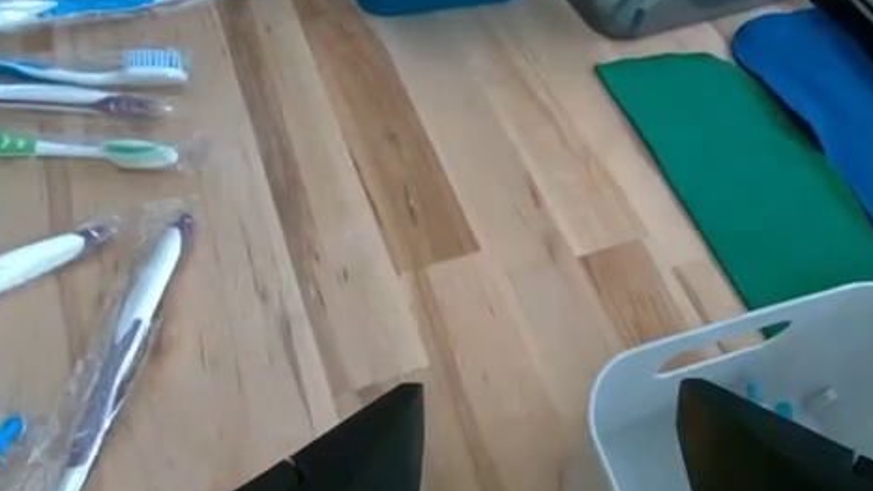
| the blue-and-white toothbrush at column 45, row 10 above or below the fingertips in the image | above |
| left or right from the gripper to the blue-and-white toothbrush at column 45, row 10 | left |
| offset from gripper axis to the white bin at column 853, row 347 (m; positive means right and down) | (0.125, 0.045) |
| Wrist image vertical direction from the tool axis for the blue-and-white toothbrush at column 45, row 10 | up |
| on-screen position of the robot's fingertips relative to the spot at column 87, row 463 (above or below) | above |
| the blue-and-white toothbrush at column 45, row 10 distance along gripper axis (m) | 0.267 |
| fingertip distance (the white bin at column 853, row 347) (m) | 0.177 |
